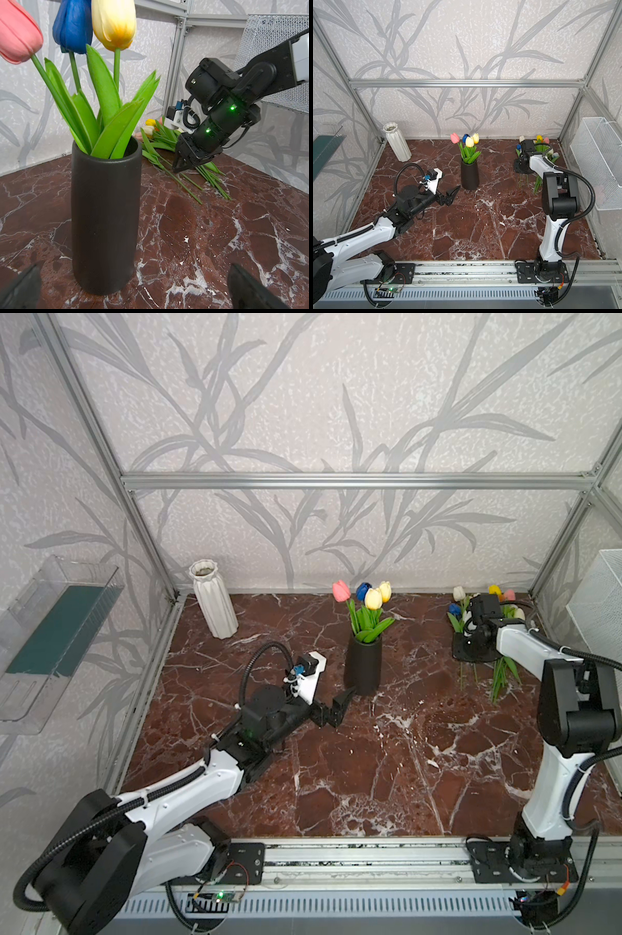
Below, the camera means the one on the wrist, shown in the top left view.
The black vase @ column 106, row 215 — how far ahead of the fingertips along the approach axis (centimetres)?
Approximately 9.7 centimetres
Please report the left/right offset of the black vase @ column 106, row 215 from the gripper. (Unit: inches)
Left by 1.1 inches
